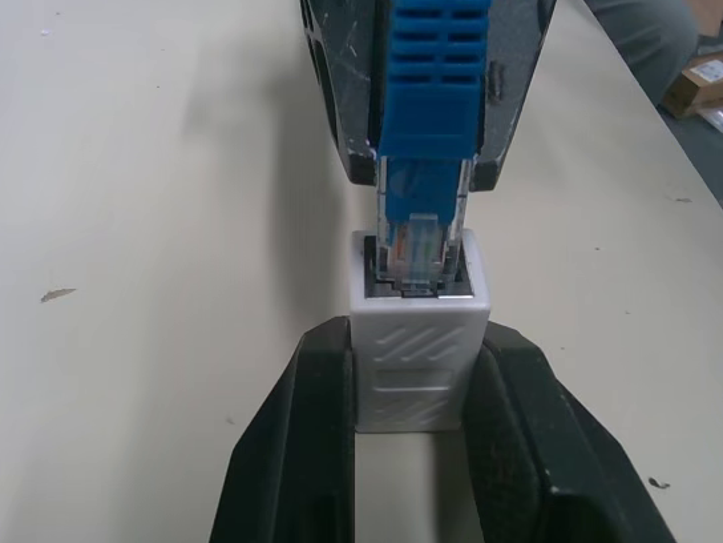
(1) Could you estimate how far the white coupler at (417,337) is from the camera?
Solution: 7.9 cm
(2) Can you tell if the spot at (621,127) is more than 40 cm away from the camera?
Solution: No
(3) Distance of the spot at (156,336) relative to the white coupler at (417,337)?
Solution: 6.2 cm
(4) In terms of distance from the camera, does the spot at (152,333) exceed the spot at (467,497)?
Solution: Yes
